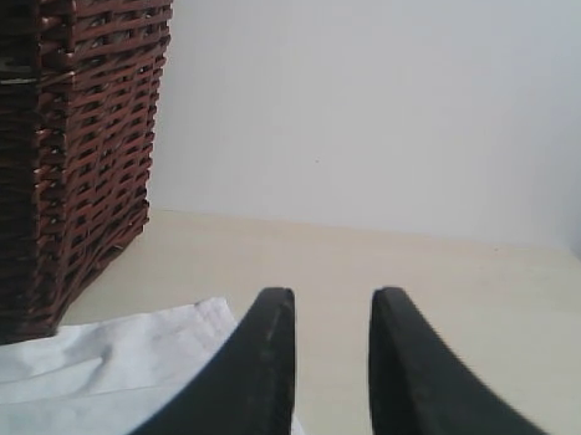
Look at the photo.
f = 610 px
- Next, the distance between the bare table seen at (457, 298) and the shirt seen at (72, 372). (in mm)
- 336 millimeters
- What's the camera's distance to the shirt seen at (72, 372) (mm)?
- 413 millimeters
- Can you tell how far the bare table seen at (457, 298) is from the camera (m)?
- 0.576 meters
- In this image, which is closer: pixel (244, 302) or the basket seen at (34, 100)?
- The basket seen at (34, 100)
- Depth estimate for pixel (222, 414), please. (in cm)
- 7.7 centimeters
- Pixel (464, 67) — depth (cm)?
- 59.3 centimeters
